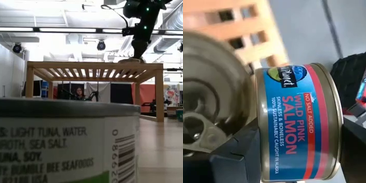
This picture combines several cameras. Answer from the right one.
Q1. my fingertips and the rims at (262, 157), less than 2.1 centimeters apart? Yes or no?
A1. No.

